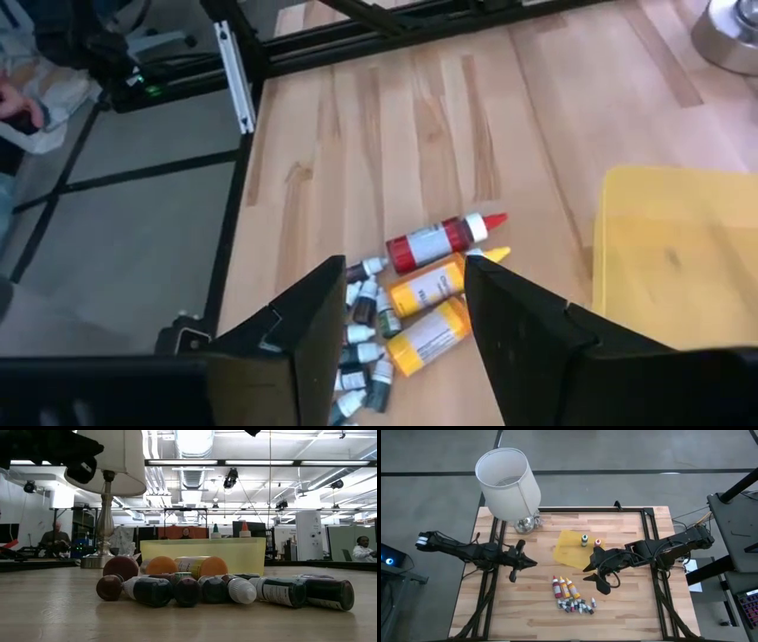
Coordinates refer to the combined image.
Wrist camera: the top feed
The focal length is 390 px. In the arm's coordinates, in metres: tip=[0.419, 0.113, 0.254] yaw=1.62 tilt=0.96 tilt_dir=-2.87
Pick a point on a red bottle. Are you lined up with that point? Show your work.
Red bottle: pixel (434, 245)
Where the gripper would land if lowered straight down: (484, 392)
Error right in the picture ≈ -0.026 m
Error up in the picture ≈ 0.124 m
Picture right, in the arm's axes = (cos(yaw), sin(yaw)) = (cos(1.62), sin(1.62)) = (-0.049, 0.999)
Picture up, in the arm's axes = (-sin(yaw), cos(yaw)) = (-0.999, -0.049)
Move = error right × picture right + error up × picture up = -0.026 × (-0.049, 0.999) + 0.124 × (-0.999, -0.049) = (-0.123, -0.032) m
New position = tip + move = (0.419, 0.113) + (-0.123, -0.032) = (0.296, 0.081) m
Distance to move = √((-0.123)² + (-0.032)²) = 0.127 m
Lined up (within 0.02 m)? 0.127 ≥ 0.02, so no
